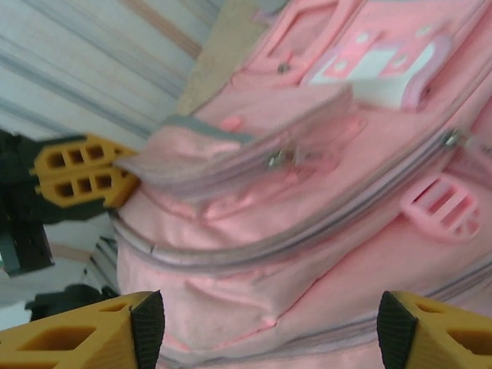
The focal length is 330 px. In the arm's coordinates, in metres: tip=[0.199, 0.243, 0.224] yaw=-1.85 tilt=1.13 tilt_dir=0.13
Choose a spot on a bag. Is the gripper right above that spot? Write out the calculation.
Bag: pixel (342, 231)
Spot straight below the gripper: (410, 335)
Error right in the picture ≈ -0.014 m
Error up in the picture ≈ 0.049 m
Picture right, in the arm's axes = (cos(yaw), sin(yaw)) = (cos(-1.85), sin(-1.85)) = (-0.276, -0.961)
Picture up, in the arm's axes = (-sin(yaw), cos(yaw)) = (0.961, -0.276)
Move = error right × picture right + error up × picture up = -0.014 × (-0.276, -0.961) + 0.049 × (0.961, -0.276) = (0.051, 0.000) m
New position = tip + move = (0.199, 0.243) + (0.051, 0.000) = (0.250, 0.243) m
Length of the move = √(0.051² + 0.000²) = 0.051 m
Lined up (within 0.02 m)? 0.051 ≥ 0.02, so no
